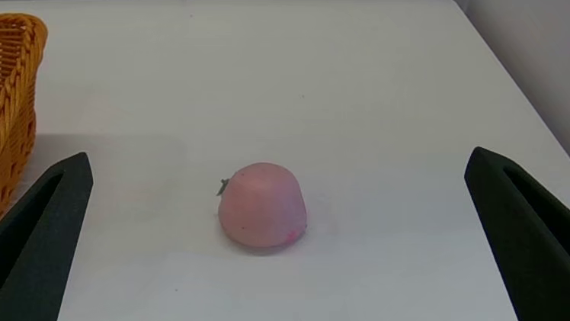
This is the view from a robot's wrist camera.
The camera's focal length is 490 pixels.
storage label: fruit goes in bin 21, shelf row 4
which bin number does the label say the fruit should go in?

the label says it goes in bin 21.

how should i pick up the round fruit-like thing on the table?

grip its sides gently, don't squeeze hard

The spot at pixel (530, 154) or the peach at pixel (263, 206): which one is nearer the camera?

peach at pixel (263, 206)

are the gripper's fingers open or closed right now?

open

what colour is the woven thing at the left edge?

orange-brown

